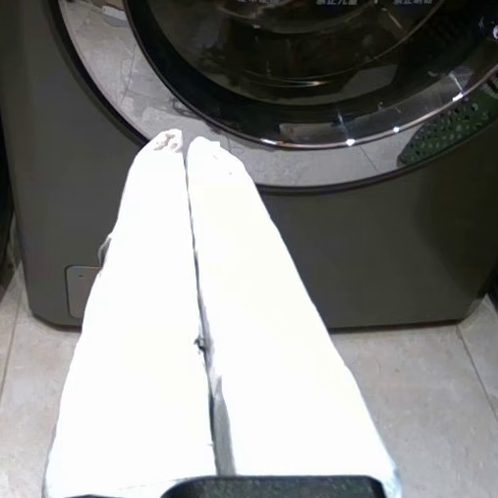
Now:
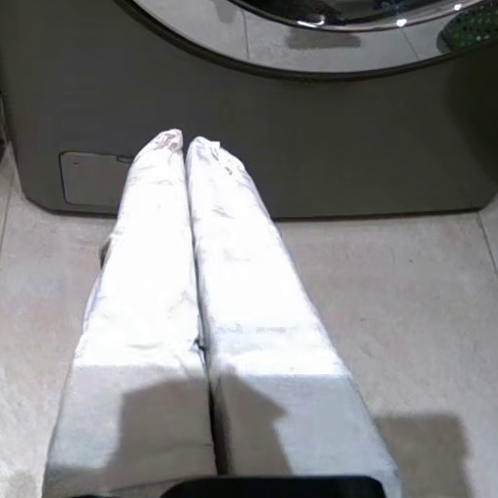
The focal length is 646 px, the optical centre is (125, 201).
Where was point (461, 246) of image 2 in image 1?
[443, 355]
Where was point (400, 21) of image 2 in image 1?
[349, 140]
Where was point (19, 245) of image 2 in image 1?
[25, 358]
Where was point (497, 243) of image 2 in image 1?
[477, 353]
